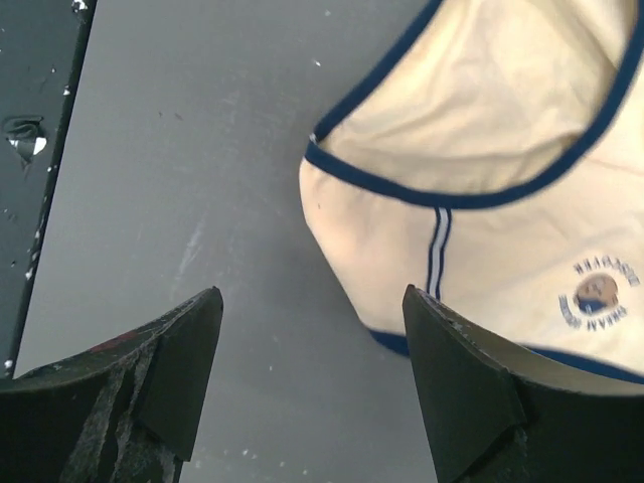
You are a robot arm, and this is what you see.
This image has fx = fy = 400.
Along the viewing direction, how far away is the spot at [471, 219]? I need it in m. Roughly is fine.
0.19 m
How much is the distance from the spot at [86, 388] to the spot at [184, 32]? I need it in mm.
168 mm
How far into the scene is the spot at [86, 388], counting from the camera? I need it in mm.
63 mm
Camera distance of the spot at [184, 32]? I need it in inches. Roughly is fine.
7 in
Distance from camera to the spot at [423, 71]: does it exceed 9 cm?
yes
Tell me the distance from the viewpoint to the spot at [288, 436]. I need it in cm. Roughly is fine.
22 cm
